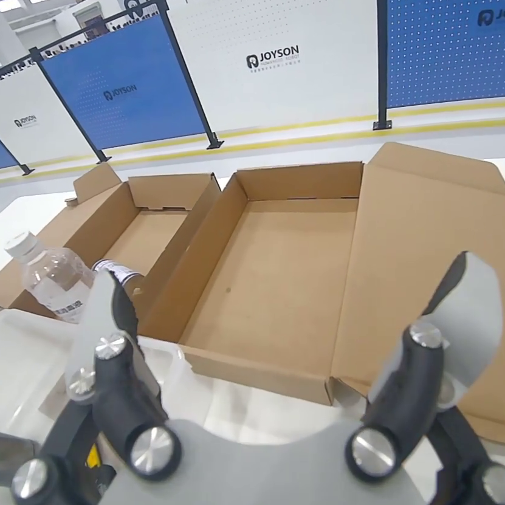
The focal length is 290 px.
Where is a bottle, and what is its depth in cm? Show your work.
Pixel: (54, 275)
Endpoints: (33, 294), (67, 249)
Size in the image = √((67 - 33)² + (294 - 249)²) = 56 px
True size ≈ 6.2 cm
Depth = focal length × true size / size in the image = 290 × 6.2 / 56 = 32.1 cm
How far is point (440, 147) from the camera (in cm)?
178.4
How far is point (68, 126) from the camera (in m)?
3.076
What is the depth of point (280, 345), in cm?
33.6
